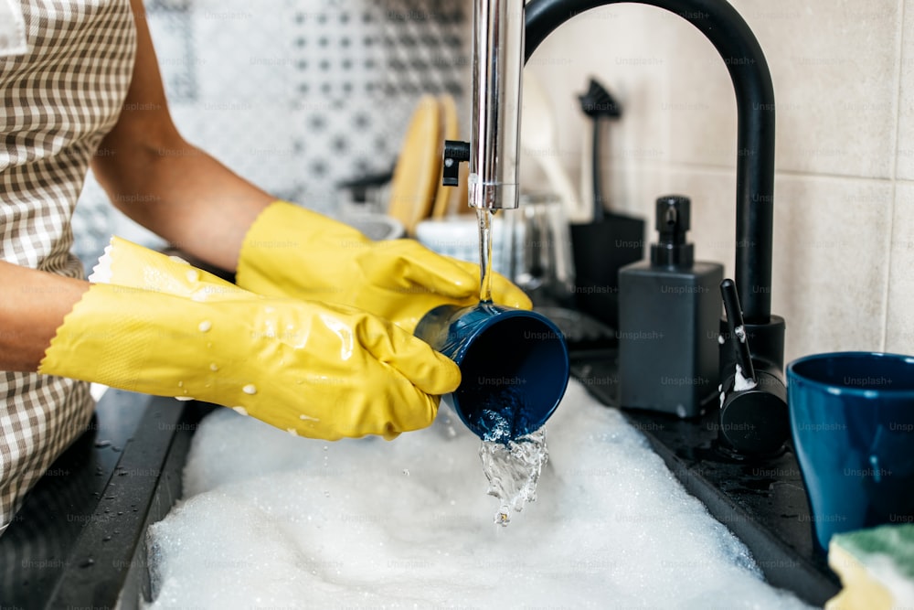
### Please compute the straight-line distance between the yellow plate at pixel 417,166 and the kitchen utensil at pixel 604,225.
31.5 centimeters.

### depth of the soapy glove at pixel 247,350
78.7 centimeters.

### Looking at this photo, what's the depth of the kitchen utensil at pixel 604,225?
127.7 centimeters.

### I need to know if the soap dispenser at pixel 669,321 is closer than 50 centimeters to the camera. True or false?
False.

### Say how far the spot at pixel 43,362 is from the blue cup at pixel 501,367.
31.4 centimeters.

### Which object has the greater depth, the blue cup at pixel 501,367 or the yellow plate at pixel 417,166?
The yellow plate.

